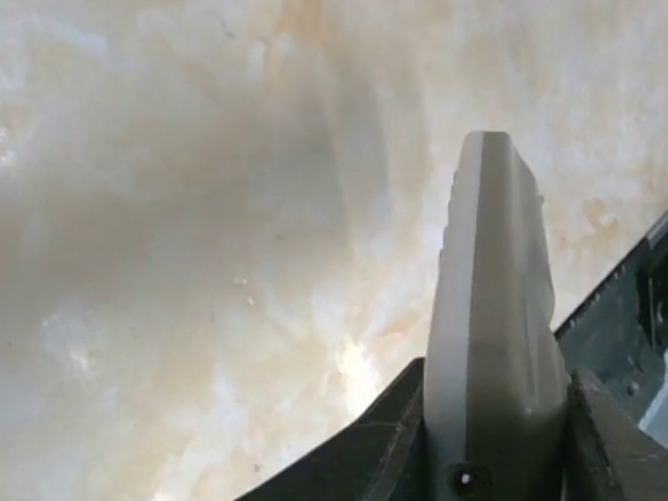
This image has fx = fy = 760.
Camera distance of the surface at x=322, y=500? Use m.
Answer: 0.083 metres, roughly.
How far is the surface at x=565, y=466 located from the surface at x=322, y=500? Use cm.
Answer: About 4.7 centimetres apart.
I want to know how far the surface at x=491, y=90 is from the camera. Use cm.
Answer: Somewhere near 30.0 centimetres.
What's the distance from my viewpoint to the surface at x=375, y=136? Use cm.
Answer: 25.4 centimetres or so.
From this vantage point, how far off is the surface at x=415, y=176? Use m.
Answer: I'd estimate 0.271 metres.
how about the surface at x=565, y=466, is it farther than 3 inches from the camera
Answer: Yes.
